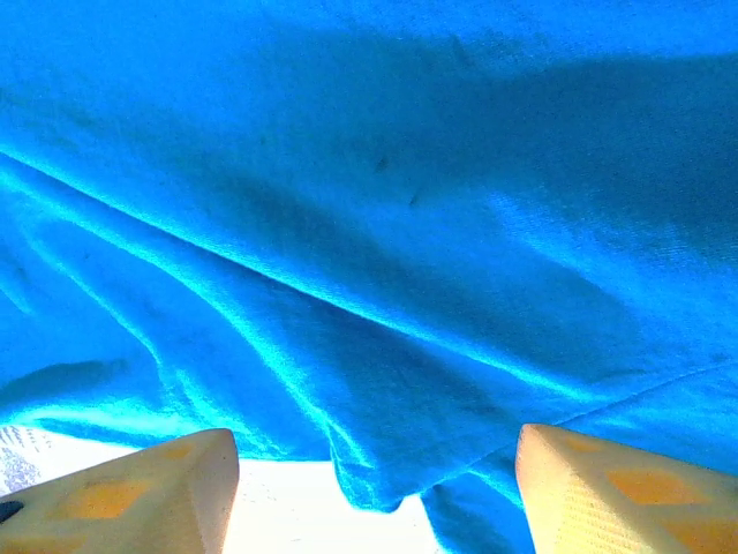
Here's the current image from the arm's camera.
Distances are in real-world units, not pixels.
Measured point to point, the point at (73, 148) and the point at (687, 109) are 19.9 cm apart.
The depth of the point at (685, 456) is 12.6 cm.
The point at (685, 456) lies at a distance from the point at (213, 336) of about 17.3 cm.
The Euclidean distance from the point at (210, 81) to the point at (718, 359) measures 16.7 cm.
Along the camera's viewing axis, the point at (718, 359) is 11.3 cm out.
In camera coordinates, the point at (73, 148) has a depth of 17.0 cm.
